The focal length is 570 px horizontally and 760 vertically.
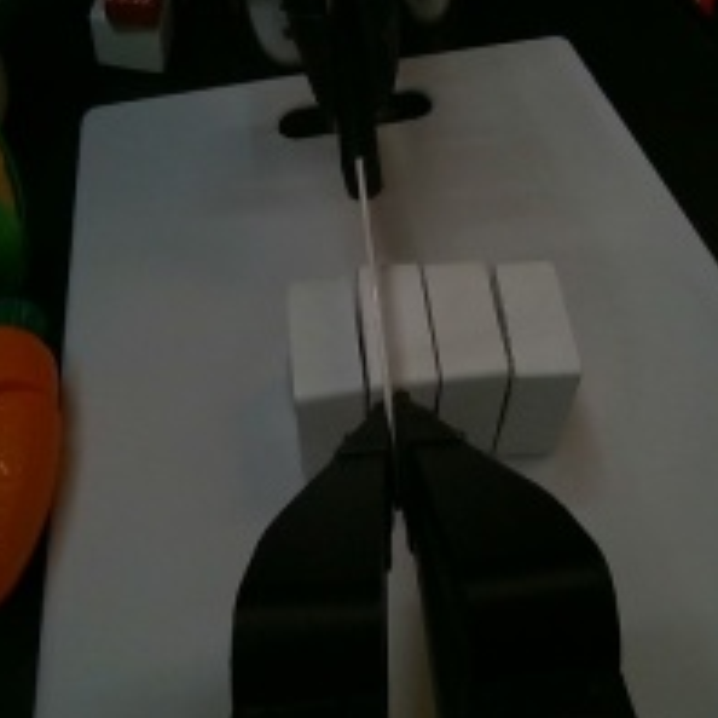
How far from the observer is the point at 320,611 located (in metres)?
0.07

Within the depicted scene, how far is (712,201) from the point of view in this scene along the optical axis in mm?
266

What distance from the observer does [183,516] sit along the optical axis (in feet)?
0.62

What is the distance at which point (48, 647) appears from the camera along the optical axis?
6.71 inches

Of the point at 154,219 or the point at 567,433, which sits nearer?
the point at 567,433

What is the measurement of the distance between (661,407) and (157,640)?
0.18 meters

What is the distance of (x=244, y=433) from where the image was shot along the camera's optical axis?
0.20 metres

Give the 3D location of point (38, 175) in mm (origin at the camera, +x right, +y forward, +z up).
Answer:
(-150, 269, 65)

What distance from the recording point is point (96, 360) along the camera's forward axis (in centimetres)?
21.8

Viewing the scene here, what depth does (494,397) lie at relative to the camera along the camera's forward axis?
0.18 metres

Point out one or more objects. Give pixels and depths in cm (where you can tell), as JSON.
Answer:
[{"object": "toy carrot", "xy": [1, 469], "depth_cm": 17.1}, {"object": "white board", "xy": [629, 197], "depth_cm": 26.4}, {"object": "knife", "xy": [378, 324]}]

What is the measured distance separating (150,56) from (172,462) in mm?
189

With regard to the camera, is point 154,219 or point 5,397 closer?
point 5,397

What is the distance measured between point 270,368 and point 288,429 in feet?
0.07

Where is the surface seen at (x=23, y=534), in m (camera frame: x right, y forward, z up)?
(-0.098, 0.171, -0.039)

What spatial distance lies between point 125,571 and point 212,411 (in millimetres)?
49

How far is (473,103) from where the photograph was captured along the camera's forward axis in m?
0.30

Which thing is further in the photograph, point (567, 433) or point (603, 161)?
point (603, 161)
